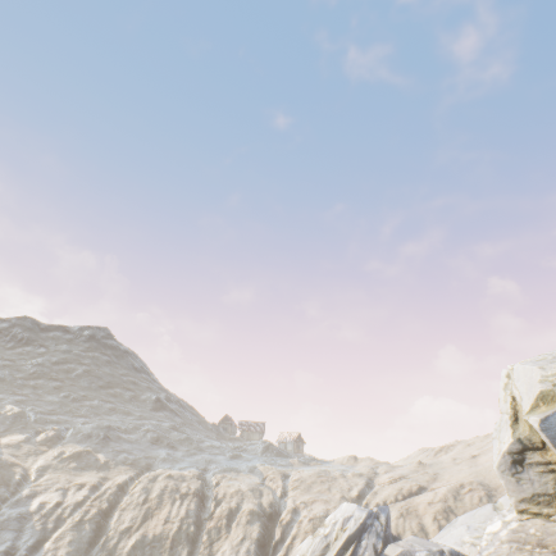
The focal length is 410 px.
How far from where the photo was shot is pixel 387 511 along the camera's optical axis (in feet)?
98.1

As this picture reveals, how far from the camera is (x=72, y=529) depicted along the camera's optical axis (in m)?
36.7

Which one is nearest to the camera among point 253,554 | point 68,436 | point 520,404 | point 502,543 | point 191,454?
point 502,543

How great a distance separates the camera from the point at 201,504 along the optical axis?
45444 millimetres

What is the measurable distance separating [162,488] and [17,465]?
59.5 ft

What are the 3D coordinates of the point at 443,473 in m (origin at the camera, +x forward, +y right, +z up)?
(54.61, 19.64, -23.99)

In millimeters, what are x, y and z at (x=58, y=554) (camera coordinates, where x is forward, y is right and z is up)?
(33364, -18815, -23355)

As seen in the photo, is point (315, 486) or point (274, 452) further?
point (274, 452)

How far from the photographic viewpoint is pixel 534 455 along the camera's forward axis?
24.2 m

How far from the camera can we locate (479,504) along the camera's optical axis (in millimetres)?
42190

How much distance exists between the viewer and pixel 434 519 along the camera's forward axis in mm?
39854

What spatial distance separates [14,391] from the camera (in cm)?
7391

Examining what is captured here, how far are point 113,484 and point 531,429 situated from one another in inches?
1679

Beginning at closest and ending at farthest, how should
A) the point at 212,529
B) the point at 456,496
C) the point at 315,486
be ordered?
the point at 212,529 < the point at 456,496 < the point at 315,486

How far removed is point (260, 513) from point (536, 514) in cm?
2764

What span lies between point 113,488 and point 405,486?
109 feet

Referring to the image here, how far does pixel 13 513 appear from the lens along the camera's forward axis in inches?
1457

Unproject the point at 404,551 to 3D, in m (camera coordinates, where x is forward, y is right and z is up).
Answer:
(26.80, 7.29, -16.58)

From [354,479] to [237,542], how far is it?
21.8m

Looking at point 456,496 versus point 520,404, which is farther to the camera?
point 456,496

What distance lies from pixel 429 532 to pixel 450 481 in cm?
1384

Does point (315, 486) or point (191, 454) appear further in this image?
point (191, 454)

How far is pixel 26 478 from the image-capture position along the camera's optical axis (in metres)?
45.1
